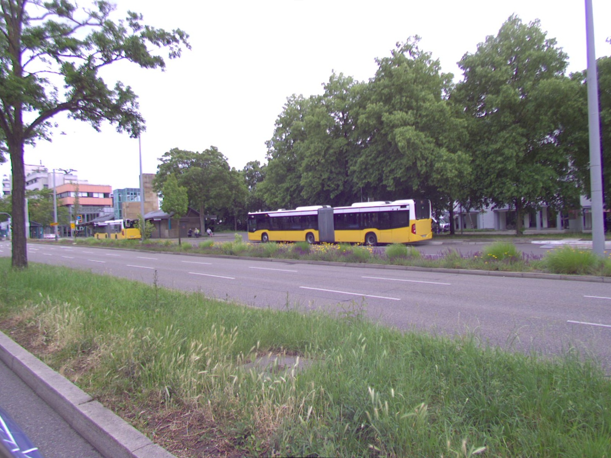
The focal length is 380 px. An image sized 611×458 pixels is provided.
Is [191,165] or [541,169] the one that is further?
[191,165]

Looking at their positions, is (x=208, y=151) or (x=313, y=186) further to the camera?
(x=208, y=151)

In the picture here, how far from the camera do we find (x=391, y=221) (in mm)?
25573

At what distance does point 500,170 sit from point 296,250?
16518mm

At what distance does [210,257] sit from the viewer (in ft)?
79.8

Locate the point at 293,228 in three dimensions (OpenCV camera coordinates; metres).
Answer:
(-1.07, -0.02, 32.56)

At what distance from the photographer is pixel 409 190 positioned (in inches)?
1235

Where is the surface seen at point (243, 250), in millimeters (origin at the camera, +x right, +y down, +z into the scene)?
(-3771, 1236, 22940)

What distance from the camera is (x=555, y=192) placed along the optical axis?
27.7 m

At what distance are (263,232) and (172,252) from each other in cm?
925

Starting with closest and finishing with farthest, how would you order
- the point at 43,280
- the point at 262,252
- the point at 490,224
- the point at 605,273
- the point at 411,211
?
the point at 43,280, the point at 605,273, the point at 262,252, the point at 411,211, the point at 490,224

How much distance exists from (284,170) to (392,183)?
1458 centimetres

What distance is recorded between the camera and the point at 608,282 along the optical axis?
1052cm

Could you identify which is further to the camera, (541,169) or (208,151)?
(208,151)

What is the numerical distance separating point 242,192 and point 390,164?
29856 mm

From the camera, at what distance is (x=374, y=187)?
110 ft

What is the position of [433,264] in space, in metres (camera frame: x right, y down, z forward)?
(4.78, 1.29, 14.32)

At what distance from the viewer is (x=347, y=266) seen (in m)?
16.8

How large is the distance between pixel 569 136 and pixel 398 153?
11819 millimetres

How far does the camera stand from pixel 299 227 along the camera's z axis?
31.9 m

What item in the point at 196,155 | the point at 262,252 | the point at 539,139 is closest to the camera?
the point at 262,252

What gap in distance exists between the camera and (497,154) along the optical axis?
26933mm

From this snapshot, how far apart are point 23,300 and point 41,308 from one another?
167 centimetres
